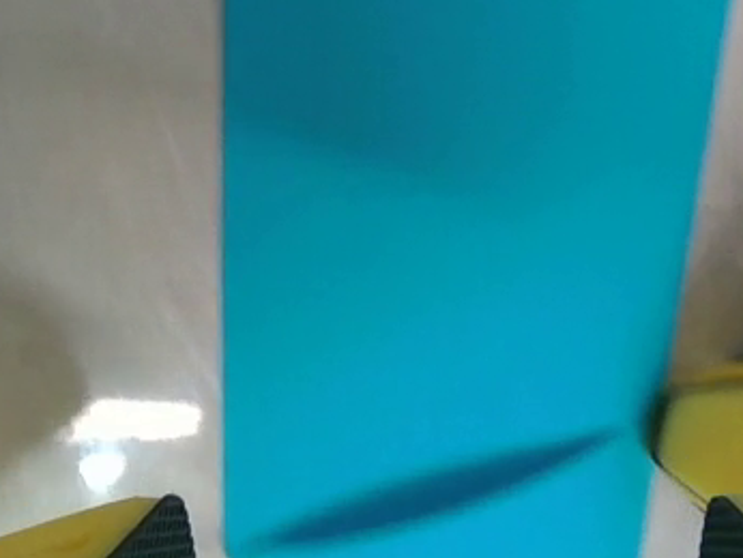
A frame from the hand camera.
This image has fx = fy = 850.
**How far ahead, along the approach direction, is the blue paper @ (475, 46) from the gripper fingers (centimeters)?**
approx. 4.9 centimeters

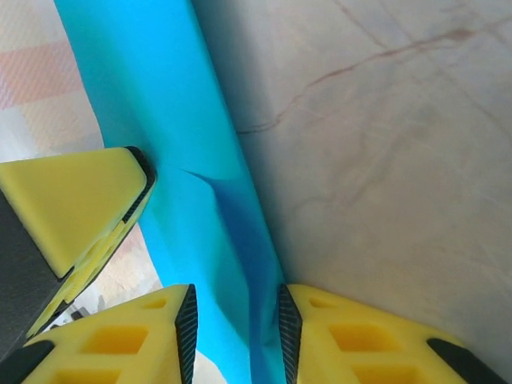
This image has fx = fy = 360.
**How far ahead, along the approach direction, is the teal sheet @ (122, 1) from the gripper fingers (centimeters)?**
approx. 3.6 centimeters

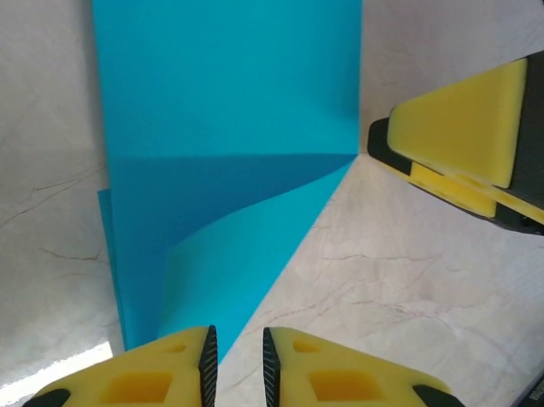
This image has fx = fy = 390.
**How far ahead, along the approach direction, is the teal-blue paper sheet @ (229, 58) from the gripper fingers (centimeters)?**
approx. 8.3 centimeters

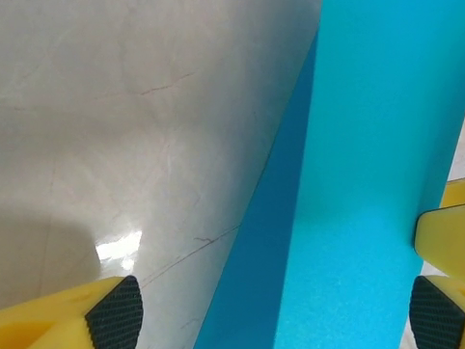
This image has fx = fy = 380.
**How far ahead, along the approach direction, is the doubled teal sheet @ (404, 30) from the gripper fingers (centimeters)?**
approx. 5.1 centimeters

